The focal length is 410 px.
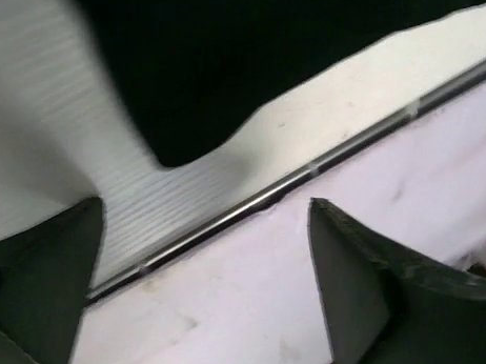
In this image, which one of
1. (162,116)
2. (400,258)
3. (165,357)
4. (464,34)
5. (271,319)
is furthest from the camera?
(271,319)

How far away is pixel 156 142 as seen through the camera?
13.6cm

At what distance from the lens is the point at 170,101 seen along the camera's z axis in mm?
127

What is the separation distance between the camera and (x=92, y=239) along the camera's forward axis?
135 millimetres

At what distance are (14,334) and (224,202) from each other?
0.365 ft

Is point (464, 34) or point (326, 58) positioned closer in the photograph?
point (326, 58)

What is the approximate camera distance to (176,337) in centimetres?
25.7

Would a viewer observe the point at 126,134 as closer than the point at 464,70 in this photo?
Yes

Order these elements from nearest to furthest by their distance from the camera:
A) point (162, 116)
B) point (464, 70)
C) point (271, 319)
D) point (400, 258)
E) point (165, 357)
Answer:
point (400, 258) → point (162, 116) → point (464, 70) → point (165, 357) → point (271, 319)

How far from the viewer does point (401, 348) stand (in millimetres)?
74

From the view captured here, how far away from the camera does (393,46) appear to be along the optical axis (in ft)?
0.563

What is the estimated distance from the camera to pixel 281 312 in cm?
33.3

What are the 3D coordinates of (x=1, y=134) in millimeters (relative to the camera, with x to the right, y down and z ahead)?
(-65, -13, 106)

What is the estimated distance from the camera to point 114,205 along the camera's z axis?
0.489 ft

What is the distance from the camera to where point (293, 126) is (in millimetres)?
174

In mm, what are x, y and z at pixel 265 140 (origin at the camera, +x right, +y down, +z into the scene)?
(9, -17, 170)

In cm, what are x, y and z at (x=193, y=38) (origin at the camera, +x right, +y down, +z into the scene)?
(-1.4, -4.1, 11.5)

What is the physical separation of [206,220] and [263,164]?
0.036 meters

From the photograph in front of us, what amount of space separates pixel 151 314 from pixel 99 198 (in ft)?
0.322

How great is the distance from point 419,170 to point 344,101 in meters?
0.126

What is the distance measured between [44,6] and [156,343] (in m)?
0.206

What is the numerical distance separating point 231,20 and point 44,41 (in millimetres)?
51

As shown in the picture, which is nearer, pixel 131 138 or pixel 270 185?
pixel 131 138
